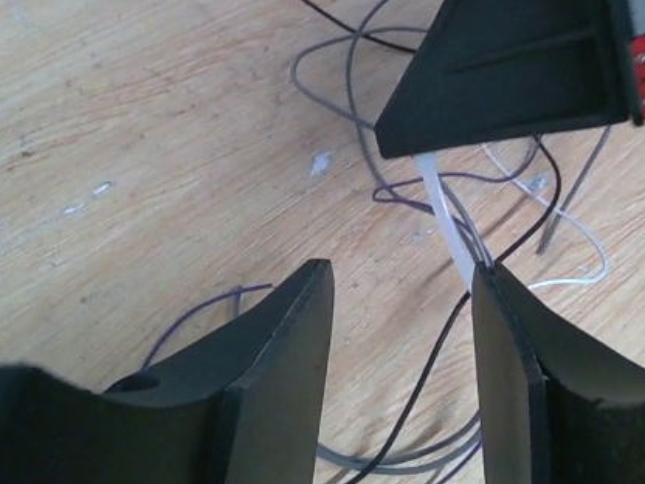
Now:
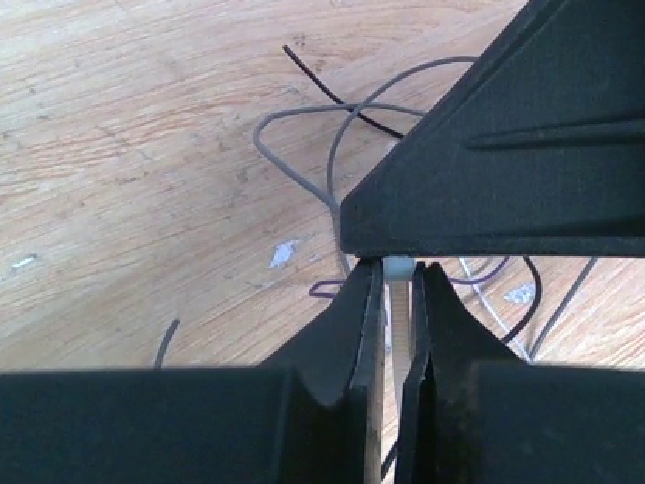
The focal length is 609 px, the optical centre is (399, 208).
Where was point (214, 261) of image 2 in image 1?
[262, 174]
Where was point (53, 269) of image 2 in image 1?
[126, 192]
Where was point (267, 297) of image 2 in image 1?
[311, 200]
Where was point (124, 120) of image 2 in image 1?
[167, 61]
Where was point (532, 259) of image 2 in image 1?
[549, 152]
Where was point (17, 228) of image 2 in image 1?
[91, 161]
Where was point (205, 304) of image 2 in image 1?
[259, 211]
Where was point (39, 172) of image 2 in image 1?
[102, 113]
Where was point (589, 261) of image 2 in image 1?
[598, 148]
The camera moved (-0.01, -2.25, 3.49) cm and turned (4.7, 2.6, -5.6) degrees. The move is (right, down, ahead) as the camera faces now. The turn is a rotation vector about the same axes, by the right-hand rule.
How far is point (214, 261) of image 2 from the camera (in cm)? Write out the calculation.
Match in image 1: (262, 174)
Lens distortion: small
Corrected for the turn = (262, 174) rotated by (-4.7, -2.6, 5.6) degrees = (235, 209)
Disparity in y = 209 - 261 = -52 px
Pixels from centre = 209 - 208 = 1 px
Depth = (focal length * move down - pixels from centre * move ahead) / disparity = (609 * (-2.25) - 1 * 3.49) / (-52) = (-1370.25 - 3.49) / (-52) = -1373.74 / (-52) = 26.4 cm
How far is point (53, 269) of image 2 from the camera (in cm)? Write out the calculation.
Match in image 1: (126, 192)
Lens distortion: small
Corrected for the turn = (126, 192) rotated by (-4.7, -2.6, 5.6) degrees = (93, 214)
Disparity in y = 214 - 269 = -55 px
Pixels from centre = 214 - 208 = 6 px
Depth = (focal length * move down - pixels from centre * move ahead) / disparity = (609 * (-2.25) - 6 * 3.49) / (-55) = (-1370.25 - 20.94) / (-55) = -1391.19 / (-55) = 25.3 cm
